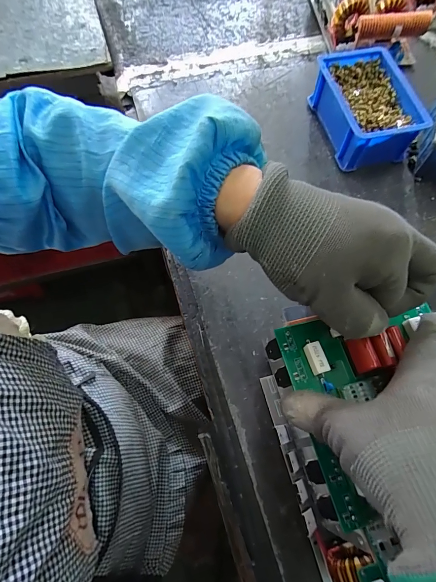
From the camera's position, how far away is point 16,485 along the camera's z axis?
176 mm

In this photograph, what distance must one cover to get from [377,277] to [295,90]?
42.8 centimetres

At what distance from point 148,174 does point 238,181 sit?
54 millimetres

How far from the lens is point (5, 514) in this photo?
0.165 meters

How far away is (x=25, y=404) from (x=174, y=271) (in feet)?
0.684

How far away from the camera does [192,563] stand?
0.806m

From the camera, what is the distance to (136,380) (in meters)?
0.454

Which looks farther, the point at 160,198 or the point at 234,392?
the point at 234,392

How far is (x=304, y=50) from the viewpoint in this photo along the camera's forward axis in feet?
1.814

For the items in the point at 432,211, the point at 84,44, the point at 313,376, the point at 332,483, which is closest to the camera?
the point at 332,483

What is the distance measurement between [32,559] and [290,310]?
0.234 m

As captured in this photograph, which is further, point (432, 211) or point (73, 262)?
point (73, 262)

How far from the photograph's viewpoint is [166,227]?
189 millimetres

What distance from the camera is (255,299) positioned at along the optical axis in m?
0.355

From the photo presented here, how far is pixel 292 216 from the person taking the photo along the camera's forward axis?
180mm

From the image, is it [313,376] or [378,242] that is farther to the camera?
[313,376]

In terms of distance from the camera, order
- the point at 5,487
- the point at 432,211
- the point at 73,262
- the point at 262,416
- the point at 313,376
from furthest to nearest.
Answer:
1. the point at 73,262
2. the point at 432,211
3. the point at 262,416
4. the point at 313,376
5. the point at 5,487

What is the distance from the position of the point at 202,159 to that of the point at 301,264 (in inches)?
3.09

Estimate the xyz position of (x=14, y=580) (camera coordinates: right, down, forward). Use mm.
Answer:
(-112, 160, 160)

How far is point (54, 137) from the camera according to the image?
22.8cm

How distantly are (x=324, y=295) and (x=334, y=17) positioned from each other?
0.544 m

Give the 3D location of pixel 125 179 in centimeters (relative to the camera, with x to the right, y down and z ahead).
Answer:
(-5.6, -6.4, 20.1)

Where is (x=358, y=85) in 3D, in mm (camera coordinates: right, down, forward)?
(186, -267, 463)
